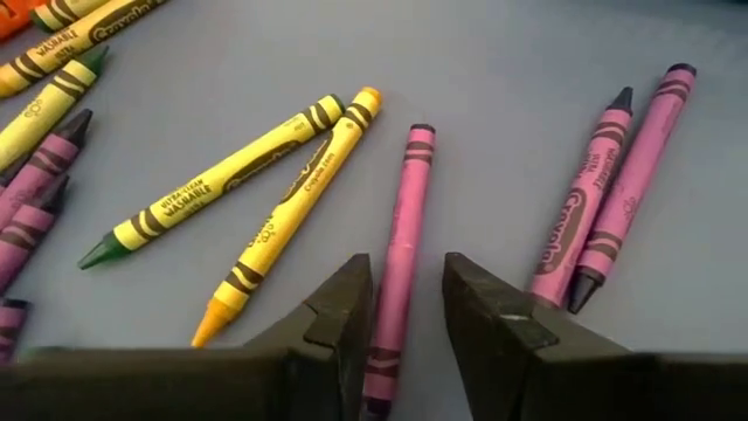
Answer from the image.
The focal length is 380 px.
Robot, how far are your fingertips from the pink crayon at (399, 244)?

12 millimetres

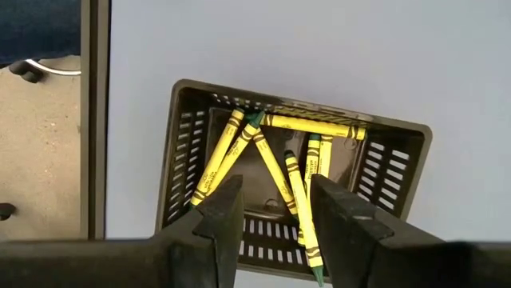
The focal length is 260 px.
Robot, how far are your fingertips from the black tray at (183, 152)?

85 millimetres

